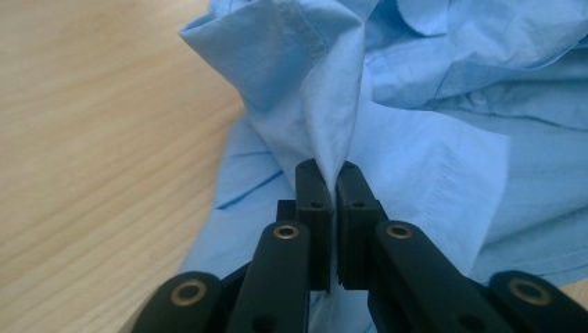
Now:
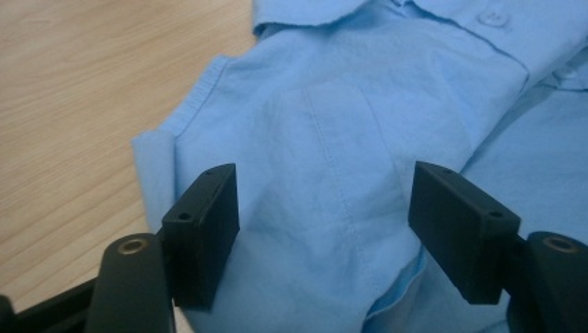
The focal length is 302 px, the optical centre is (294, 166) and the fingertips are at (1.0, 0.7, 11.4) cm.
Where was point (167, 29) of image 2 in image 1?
[129, 63]
